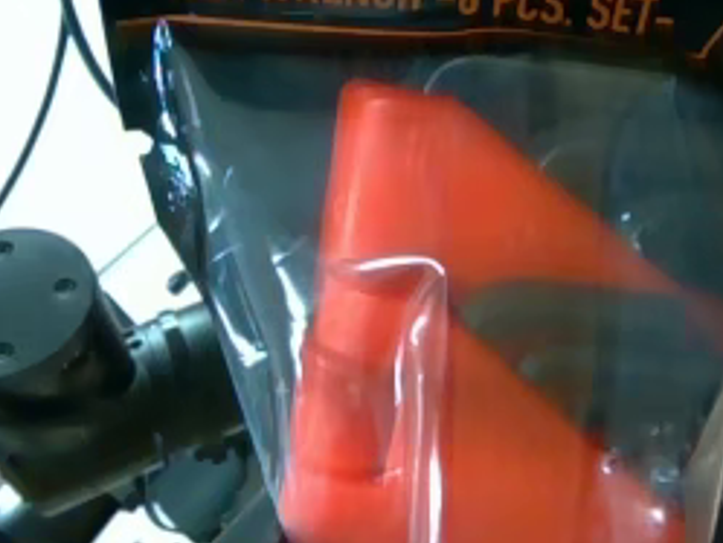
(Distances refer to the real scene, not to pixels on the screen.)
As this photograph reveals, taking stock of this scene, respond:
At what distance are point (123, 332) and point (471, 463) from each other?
330mm

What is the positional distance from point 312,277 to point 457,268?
0.043ft

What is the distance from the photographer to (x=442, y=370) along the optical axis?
0.080 m

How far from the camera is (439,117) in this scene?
8.9 centimetres

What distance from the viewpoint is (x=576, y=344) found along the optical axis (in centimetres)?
8.1

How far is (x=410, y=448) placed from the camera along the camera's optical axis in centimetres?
7.8

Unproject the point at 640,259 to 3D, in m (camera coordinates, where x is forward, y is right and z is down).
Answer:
(0.084, 0.026, -0.001)

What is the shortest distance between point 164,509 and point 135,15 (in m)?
0.514

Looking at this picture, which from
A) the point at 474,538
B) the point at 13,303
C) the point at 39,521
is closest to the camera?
the point at 474,538

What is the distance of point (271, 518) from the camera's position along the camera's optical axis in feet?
0.277

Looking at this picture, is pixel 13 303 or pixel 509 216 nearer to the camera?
pixel 509 216

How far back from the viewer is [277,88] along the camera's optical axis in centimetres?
9.3

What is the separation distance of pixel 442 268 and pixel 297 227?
1.4 cm

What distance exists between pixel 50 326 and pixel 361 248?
263 millimetres

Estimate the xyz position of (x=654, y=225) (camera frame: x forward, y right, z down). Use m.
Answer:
(0.086, 0.028, -0.004)

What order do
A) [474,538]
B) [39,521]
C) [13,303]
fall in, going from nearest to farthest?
[474,538] < [13,303] < [39,521]

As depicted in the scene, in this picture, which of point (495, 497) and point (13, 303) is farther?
point (13, 303)

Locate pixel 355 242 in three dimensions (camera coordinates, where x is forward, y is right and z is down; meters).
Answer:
(0.086, 0.000, -0.003)

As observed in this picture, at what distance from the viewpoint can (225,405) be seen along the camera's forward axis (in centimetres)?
39.0

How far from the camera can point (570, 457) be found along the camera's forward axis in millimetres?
78

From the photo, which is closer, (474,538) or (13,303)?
(474,538)

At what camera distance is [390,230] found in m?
0.085
